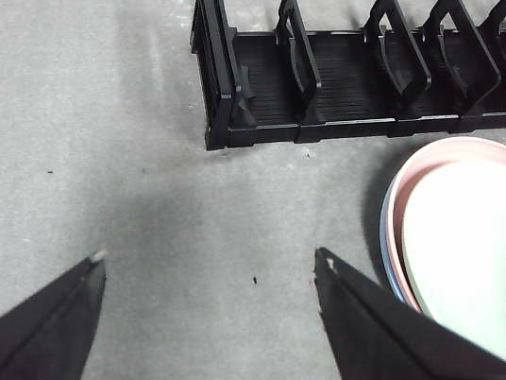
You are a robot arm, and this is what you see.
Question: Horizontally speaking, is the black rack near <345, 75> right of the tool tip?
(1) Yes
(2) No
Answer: 1

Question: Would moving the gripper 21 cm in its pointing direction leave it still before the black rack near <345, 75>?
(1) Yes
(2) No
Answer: 1

